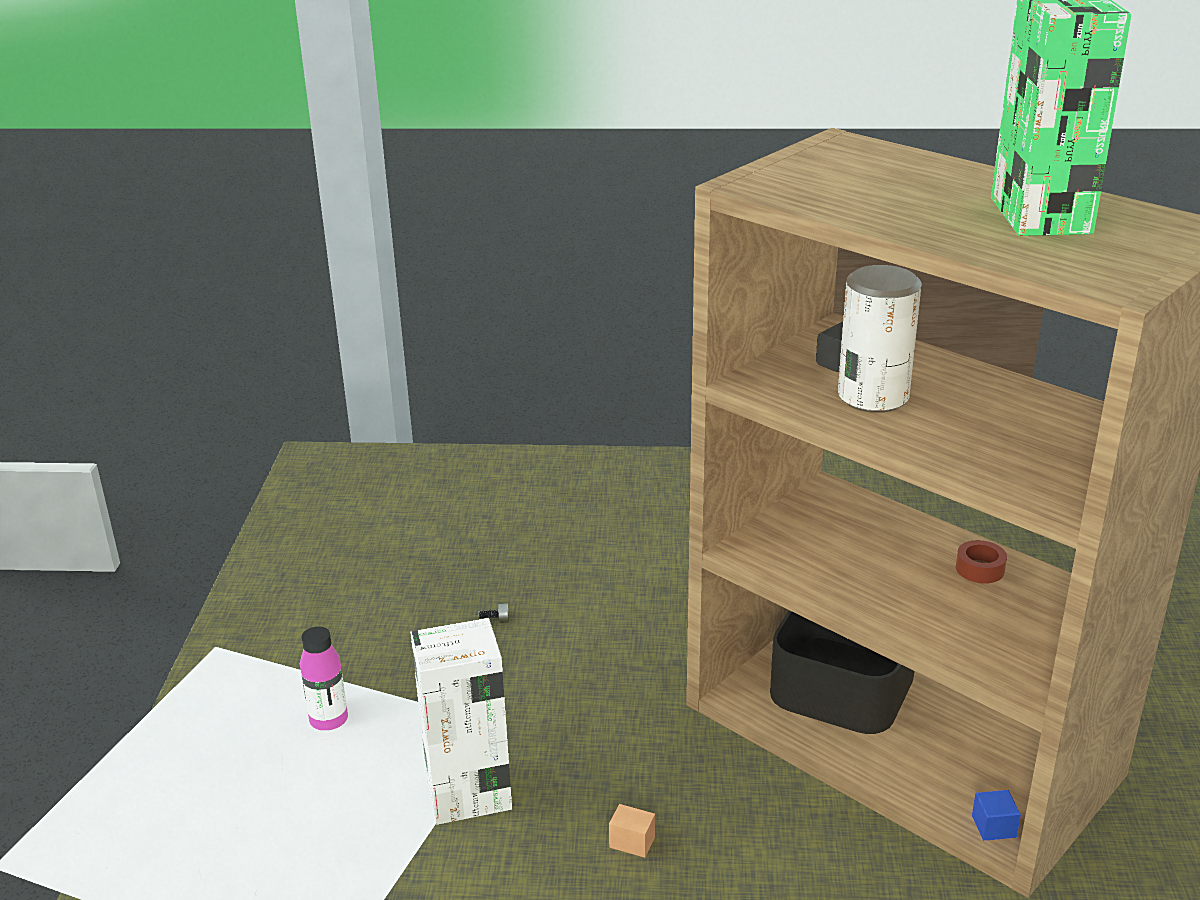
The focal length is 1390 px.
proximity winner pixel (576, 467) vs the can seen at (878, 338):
the can seen at (878, 338)
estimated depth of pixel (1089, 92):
107 cm
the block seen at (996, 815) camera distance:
133 cm
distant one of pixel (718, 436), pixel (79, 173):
pixel (79, 173)
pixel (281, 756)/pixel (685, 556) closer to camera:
pixel (281, 756)
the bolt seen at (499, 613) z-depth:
167 cm
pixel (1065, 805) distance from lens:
130 cm
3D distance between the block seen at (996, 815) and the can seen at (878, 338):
48 cm
